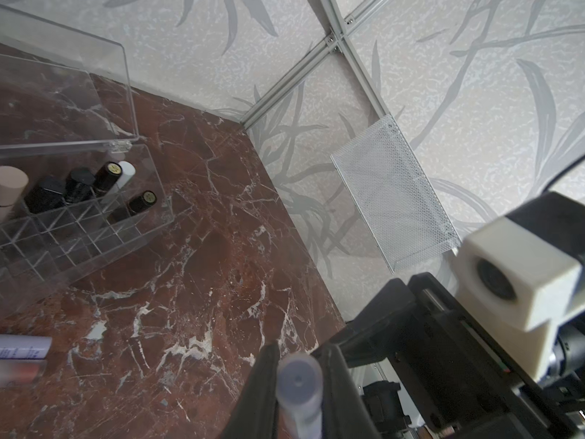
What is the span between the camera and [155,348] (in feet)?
1.013

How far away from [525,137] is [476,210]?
19.5 cm

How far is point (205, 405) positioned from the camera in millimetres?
325

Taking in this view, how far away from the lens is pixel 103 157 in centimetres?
27.6

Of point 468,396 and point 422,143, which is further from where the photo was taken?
point 422,143

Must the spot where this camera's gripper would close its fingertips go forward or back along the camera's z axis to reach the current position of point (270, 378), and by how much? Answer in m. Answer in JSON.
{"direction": "back", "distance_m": 0.020}

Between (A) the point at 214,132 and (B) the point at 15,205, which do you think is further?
(A) the point at 214,132

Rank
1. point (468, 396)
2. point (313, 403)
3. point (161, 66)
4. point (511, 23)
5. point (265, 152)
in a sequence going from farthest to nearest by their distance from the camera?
point (265, 152), point (511, 23), point (161, 66), point (468, 396), point (313, 403)

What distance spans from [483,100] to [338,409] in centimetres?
79.7

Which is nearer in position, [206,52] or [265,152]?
[206,52]

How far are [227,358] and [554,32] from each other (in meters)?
0.934

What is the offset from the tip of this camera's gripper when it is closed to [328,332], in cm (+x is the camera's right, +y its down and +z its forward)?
(9.4, 23.0, 55.5)

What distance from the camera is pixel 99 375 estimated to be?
25.6 cm

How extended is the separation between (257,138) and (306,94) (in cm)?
22.2

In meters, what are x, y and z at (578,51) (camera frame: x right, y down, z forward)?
(0.645, -0.354, 0.530)

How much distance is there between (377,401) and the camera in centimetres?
45.6

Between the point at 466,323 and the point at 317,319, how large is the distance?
1.752 feet

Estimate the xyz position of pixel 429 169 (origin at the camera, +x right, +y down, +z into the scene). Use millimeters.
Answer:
(386, -133, 680)

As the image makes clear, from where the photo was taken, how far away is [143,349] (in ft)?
0.979

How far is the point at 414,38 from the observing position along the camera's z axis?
0.648m

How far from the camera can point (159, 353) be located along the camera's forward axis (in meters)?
0.309

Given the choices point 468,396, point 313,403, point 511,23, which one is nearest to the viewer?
point 313,403

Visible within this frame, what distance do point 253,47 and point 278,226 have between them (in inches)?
17.09

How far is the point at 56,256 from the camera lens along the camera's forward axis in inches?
10.61

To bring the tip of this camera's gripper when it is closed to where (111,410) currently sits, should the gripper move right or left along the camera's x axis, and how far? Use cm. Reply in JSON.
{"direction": "left", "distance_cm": 18.3}

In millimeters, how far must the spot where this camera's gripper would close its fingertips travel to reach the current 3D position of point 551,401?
124

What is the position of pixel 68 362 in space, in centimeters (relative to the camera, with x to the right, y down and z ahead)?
(-21.4, 12.8, 24.3)
